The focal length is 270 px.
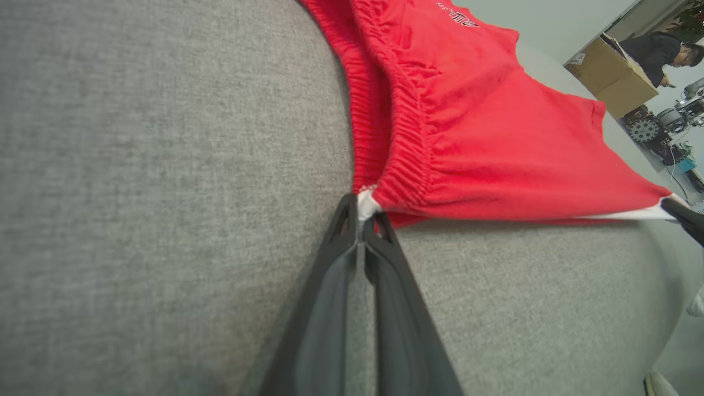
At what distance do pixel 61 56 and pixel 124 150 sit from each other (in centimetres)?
4.2

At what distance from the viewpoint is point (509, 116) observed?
186mm

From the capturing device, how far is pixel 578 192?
0.565 ft

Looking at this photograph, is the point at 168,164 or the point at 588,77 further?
the point at 588,77

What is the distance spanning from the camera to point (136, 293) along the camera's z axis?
2.59 inches

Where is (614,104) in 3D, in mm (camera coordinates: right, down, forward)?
(1057, -343, 1023)

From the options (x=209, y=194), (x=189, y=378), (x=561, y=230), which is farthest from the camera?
(x=561, y=230)

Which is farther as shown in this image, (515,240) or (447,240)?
(515,240)

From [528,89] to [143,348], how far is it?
0.952ft

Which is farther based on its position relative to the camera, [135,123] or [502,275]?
[502,275]

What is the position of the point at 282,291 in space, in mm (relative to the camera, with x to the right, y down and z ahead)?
(-21, 31, 81)

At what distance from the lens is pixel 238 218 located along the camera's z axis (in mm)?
84

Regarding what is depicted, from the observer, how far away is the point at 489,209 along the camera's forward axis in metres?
0.133

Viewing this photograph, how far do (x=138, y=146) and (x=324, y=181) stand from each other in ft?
0.199

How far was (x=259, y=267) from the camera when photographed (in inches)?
3.19

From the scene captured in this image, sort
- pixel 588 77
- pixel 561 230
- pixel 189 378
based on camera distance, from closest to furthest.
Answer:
1. pixel 189 378
2. pixel 561 230
3. pixel 588 77

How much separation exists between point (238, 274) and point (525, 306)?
129 millimetres

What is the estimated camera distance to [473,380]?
0.323 feet

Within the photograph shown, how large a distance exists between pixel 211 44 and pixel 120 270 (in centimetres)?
9.4

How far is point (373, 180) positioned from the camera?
0.372 feet

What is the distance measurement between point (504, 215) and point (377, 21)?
132 mm

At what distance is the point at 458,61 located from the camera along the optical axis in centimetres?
18.0

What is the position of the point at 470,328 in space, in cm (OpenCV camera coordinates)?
(4.8, 5.6, 10.6)
